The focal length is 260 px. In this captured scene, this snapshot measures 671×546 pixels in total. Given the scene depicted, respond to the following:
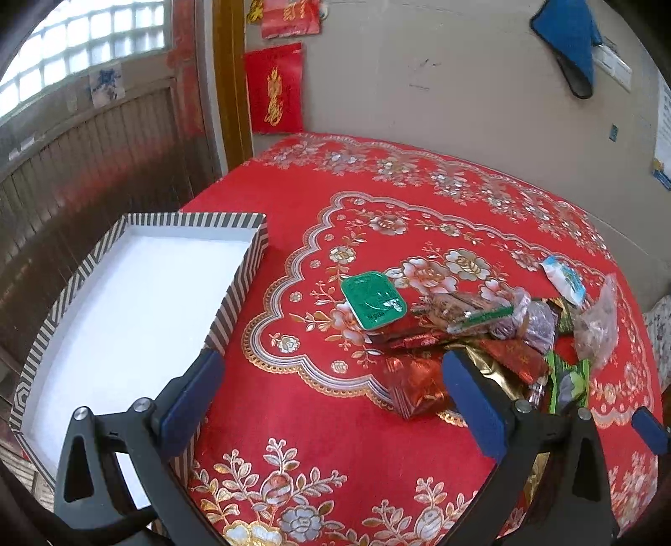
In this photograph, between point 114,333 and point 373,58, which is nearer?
point 114,333

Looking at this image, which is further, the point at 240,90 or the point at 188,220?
the point at 240,90

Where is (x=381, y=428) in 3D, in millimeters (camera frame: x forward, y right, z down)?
(152, 33, 102)

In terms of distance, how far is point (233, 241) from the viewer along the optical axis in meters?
0.270

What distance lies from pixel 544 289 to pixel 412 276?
0.613 feet

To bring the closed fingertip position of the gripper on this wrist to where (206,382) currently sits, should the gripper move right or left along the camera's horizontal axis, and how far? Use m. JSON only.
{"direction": "left", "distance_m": 0.050}

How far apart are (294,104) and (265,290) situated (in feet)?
1.821

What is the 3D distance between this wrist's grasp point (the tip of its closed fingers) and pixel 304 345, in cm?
7.0

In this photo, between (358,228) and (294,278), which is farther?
(358,228)

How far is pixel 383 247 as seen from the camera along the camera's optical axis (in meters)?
0.278

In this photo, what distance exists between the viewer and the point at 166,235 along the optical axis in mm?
275

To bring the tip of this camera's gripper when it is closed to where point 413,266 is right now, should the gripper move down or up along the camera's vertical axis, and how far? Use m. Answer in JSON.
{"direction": "up", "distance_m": 0.046}

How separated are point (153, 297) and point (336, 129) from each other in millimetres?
575

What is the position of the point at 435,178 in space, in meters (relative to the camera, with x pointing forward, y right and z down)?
(0.423, 0.190, -0.181)

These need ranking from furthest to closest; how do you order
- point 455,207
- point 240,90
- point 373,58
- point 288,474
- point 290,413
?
point 240,90
point 373,58
point 455,207
point 290,413
point 288,474

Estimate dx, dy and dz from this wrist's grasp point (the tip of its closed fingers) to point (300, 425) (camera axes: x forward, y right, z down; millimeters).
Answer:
(21, -21, 64)

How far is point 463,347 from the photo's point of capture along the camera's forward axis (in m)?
0.169

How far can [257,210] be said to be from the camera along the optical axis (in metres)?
0.325

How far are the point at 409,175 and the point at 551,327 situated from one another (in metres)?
0.345

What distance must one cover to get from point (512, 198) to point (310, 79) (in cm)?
54.1

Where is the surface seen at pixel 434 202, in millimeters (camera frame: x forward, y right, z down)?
(358, 154, -113)

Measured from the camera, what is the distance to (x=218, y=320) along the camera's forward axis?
167 millimetres

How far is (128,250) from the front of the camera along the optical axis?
263mm

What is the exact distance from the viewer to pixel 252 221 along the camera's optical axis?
0.832ft

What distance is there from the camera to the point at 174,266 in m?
0.247

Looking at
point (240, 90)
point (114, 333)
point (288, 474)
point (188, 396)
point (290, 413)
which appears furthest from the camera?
point (240, 90)

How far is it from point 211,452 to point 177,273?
0.184m
